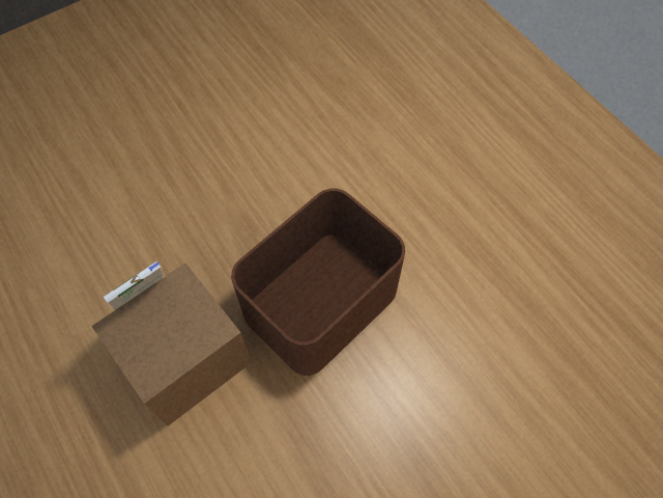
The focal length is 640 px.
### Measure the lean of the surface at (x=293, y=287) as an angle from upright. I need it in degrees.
90°

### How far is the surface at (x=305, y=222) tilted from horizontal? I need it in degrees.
90°

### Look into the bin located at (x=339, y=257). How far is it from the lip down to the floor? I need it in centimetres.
8.7 cm

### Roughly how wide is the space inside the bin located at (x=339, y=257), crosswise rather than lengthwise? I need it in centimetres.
10.0 cm

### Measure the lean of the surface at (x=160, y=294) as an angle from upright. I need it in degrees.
90°

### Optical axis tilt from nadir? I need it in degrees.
27°

